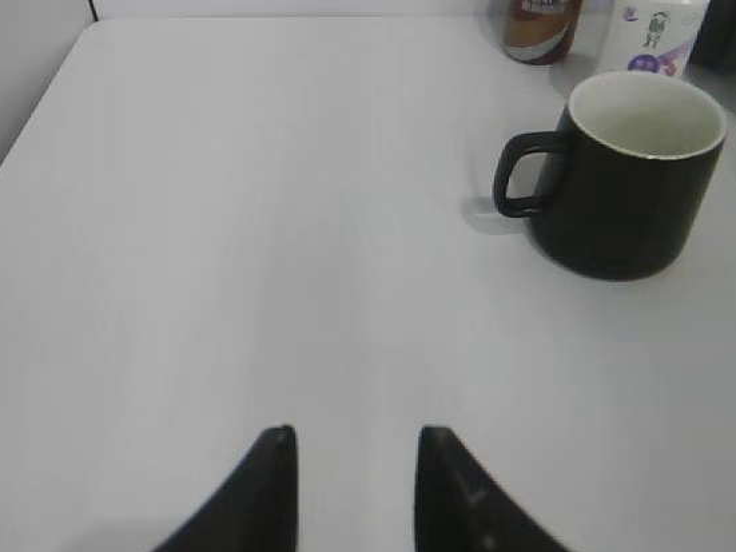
Question: Is the narrow dark mug leftward or rightward of the gripper?
[A] right
[B] left
Answer: A

Question: How far to the left or right of where the gripper is pointing is the white jar?
[A] right by 19.9 centimetres
[B] left by 19.9 centimetres
Answer: A

Question: How far forward, along the gripper's axis, is the white jar from the tips of the jaws?
[A] 36.6 centimetres
[B] 246.8 centimetres
[C] 69.1 centimetres
[D] 130.6 centimetres
Answer: A

Question: remaining fingertip advance to the narrow dark mug?
[A] 44.5 centimetres
[B] 13.9 centimetres
[C] 24.9 centimetres
[D] 7.8 centimetres
Answer: C

